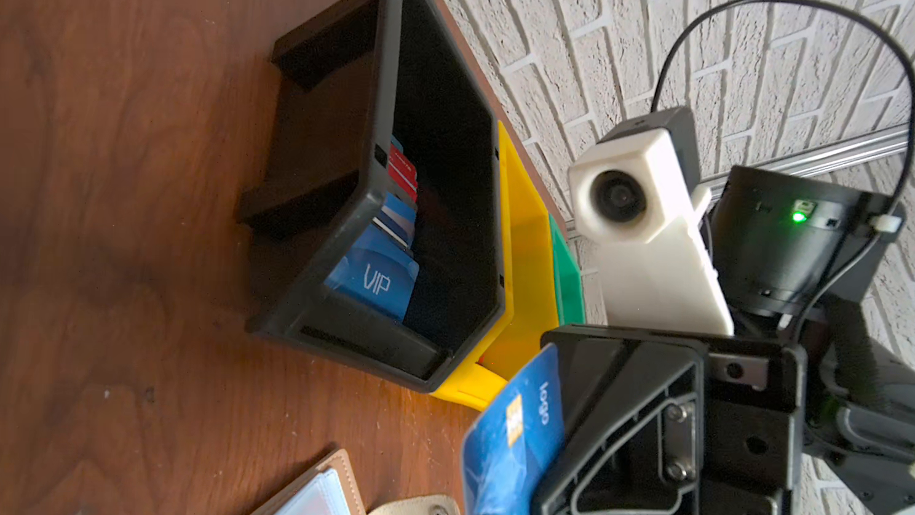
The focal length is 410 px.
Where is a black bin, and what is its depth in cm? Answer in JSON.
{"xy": [377, 78], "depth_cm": 16.3}
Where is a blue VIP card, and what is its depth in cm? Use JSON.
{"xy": [513, 442], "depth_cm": 10.4}
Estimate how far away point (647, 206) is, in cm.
15.0
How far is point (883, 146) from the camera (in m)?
0.71
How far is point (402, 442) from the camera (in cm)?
26.9
